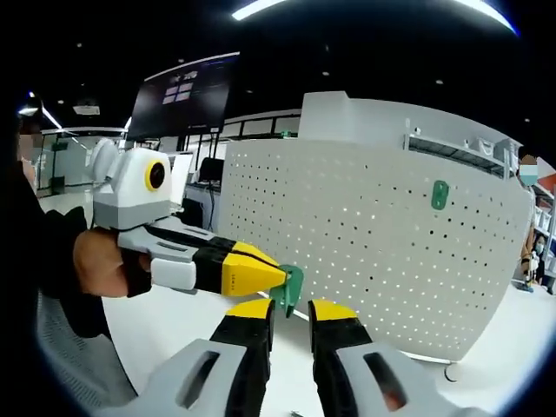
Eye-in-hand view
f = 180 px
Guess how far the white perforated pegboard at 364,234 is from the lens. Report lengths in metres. about 0.282 metres
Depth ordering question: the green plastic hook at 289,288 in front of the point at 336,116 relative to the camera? yes
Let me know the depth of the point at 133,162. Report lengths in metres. about 0.095 metres
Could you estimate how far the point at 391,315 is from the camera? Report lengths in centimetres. about 25.5 centimetres
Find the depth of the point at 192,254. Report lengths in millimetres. about 101 millimetres
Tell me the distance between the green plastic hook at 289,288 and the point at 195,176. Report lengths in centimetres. about 338.6 centimetres
